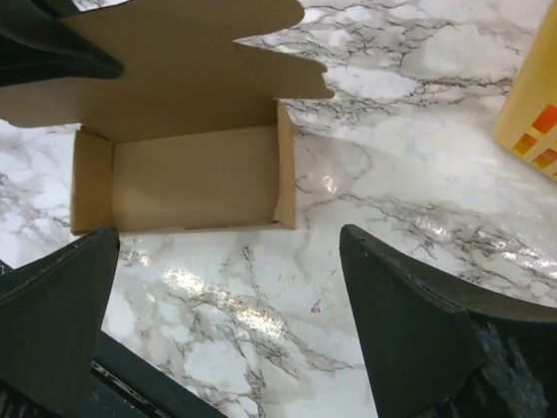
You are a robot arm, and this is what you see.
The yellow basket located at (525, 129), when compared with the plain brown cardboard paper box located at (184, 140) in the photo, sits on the right.
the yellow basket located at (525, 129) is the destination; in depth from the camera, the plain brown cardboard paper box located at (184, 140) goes closer
